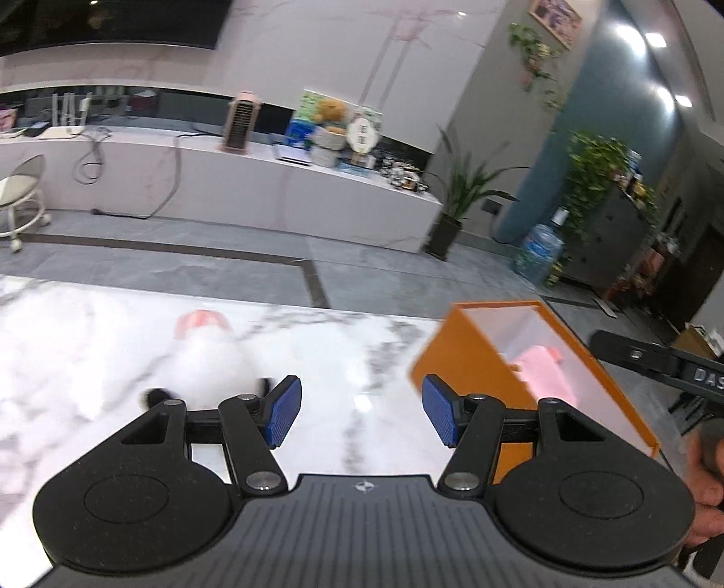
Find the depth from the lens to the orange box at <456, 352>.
In camera coordinates, the orange box at <456, 352> has a depth of 35 cm.
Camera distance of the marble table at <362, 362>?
Relative to the camera, the marble table at <362, 362> sits at a depth of 40 cm.
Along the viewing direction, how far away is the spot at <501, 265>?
The range from the camera to the spot at <501, 265> is 218 cm.
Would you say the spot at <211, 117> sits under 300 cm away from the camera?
Yes.
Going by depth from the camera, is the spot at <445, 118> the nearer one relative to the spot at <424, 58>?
No.
